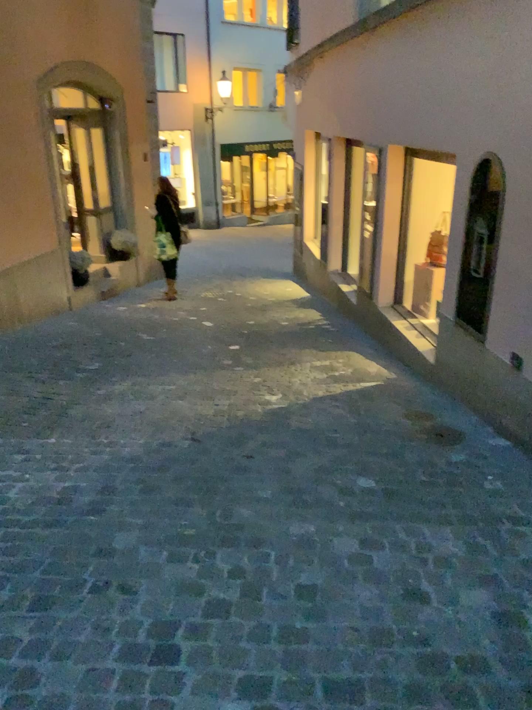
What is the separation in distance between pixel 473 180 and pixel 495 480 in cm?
176

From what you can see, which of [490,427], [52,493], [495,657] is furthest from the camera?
[490,427]

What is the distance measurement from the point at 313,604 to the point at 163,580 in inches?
22.1

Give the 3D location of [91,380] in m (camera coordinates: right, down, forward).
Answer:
(-1.35, 0.26, 4.57)

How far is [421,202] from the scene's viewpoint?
4.12 m

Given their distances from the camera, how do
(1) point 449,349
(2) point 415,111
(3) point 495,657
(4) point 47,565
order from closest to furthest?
(3) point 495,657 → (4) point 47,565 → (1) point 449,349 → (2) point 415,111

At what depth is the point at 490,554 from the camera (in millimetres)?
2250

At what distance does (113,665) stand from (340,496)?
128 centimetres

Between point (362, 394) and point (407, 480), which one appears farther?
point (362, 394)

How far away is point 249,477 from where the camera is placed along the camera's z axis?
294cm

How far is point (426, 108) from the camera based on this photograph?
4223mm

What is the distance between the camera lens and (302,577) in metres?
2.14

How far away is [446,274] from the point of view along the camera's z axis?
403cm

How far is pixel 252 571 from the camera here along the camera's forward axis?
2.19 metres

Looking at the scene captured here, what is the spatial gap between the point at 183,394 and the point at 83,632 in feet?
7.88

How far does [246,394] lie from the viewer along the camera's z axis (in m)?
4.20

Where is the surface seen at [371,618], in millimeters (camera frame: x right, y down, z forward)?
(348, 885, 1916)

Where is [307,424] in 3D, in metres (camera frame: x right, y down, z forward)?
(0.26, 0.47, 3.61)

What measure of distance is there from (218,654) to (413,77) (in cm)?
421

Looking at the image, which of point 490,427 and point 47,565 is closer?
point 47,565

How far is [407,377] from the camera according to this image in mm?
4469

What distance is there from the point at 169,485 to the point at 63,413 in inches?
53.3
